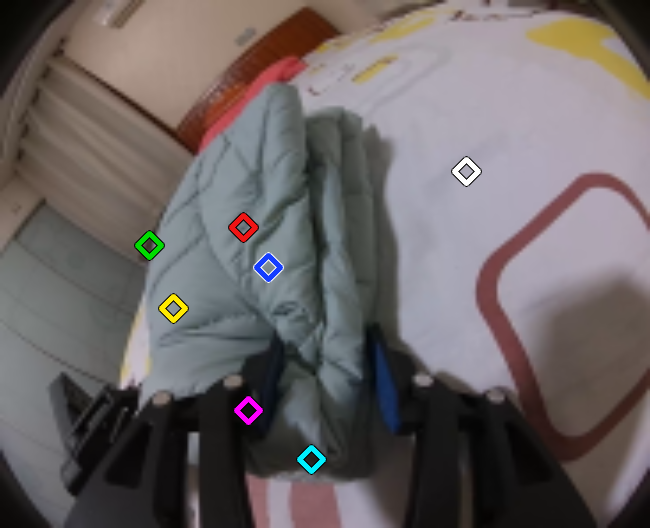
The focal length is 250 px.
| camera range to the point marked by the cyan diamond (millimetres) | 68 |
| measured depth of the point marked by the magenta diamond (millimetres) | 65 |
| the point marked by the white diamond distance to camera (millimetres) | 114 |
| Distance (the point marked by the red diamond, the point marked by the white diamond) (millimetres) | 123 |
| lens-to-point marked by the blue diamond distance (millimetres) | 109 |
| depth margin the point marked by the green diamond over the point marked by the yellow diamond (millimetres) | 1935 |
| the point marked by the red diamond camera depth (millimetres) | 119 |
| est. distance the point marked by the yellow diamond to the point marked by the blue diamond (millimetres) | 63 |
